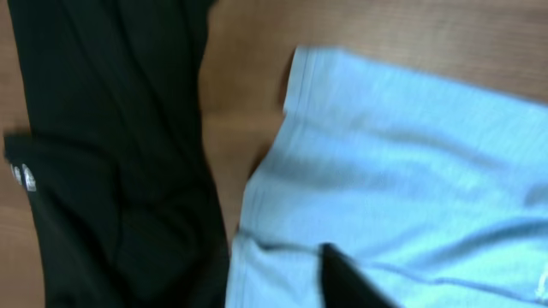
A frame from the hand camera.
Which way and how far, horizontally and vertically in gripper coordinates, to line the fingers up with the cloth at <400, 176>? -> Right by 9.7 cm; down by 3.7 cm.
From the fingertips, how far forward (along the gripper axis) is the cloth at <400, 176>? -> 11.3 cm.
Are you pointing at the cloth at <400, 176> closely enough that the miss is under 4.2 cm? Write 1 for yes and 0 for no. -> 0
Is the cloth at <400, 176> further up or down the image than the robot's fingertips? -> Up.
